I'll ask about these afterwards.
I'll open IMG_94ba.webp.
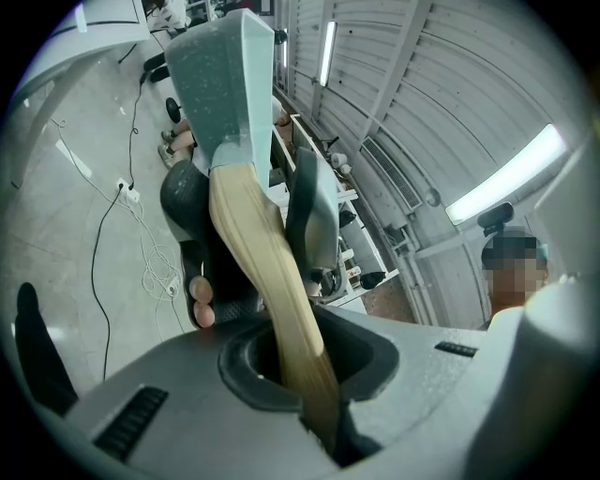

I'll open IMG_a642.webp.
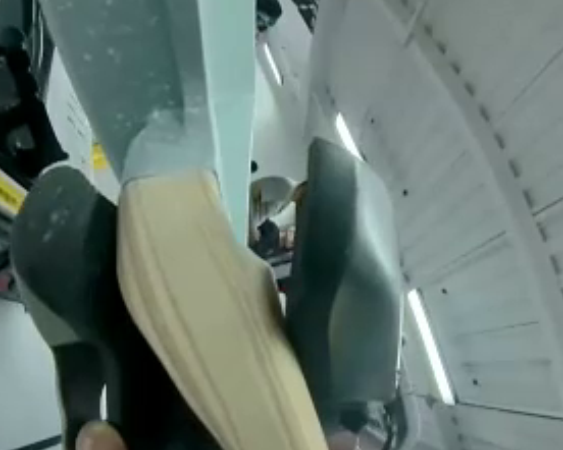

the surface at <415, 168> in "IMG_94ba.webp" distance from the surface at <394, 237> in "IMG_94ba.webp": 3.3 feet
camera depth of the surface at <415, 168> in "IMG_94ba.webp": 4.8 feet
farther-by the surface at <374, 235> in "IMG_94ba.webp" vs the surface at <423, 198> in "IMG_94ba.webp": 1.9 feet
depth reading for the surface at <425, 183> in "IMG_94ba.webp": 4.7 feet
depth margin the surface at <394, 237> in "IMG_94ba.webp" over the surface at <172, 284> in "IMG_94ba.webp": 3.2 feet
